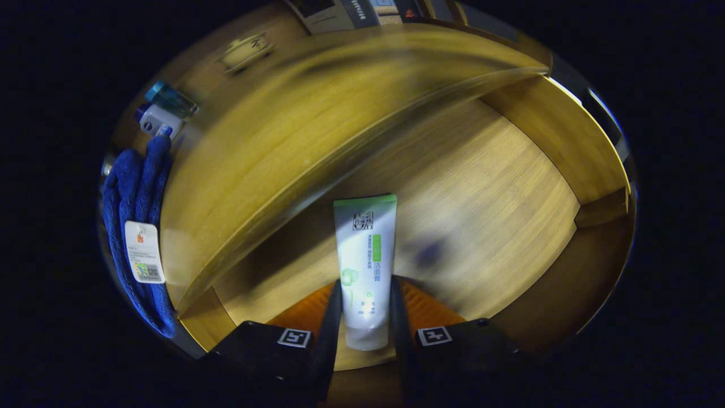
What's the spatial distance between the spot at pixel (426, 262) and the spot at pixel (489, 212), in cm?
7.6 cm.
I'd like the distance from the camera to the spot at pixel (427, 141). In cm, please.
14.4 cm.
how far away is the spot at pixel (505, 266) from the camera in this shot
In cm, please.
13.4 cm.
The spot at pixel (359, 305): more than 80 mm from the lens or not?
Yes.
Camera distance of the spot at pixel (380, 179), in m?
0.151 m.
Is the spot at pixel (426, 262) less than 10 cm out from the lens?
No.
